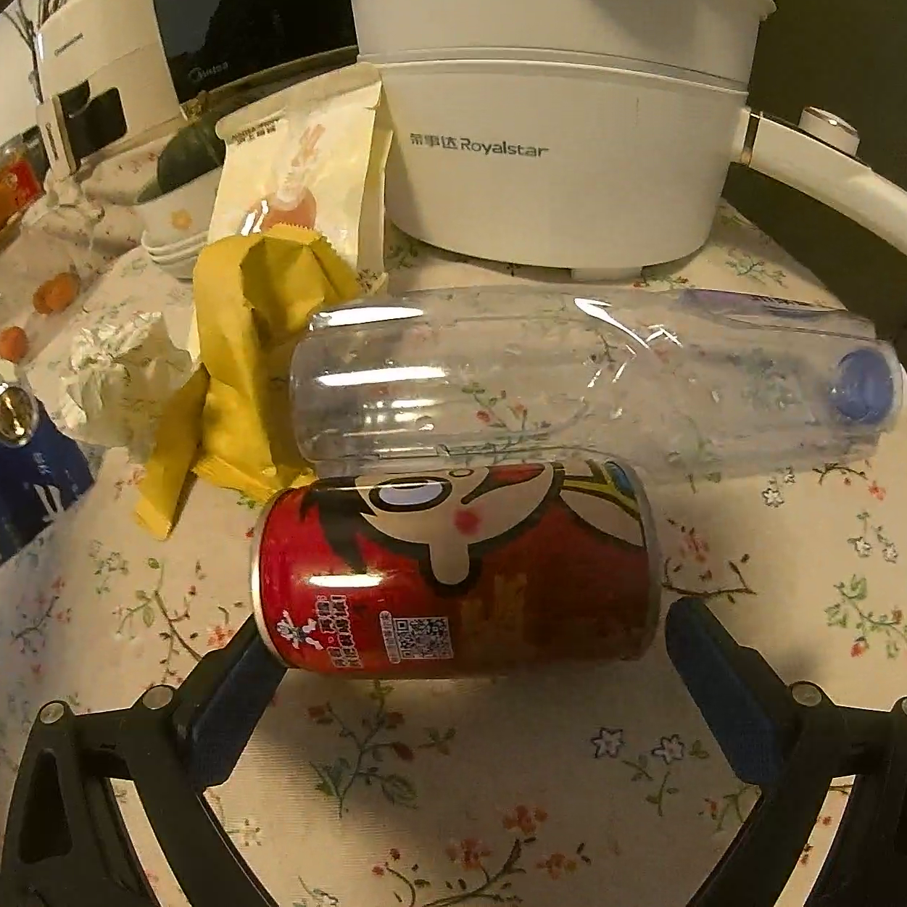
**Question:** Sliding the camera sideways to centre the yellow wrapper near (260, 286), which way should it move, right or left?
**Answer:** left

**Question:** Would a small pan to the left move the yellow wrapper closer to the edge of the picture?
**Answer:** no

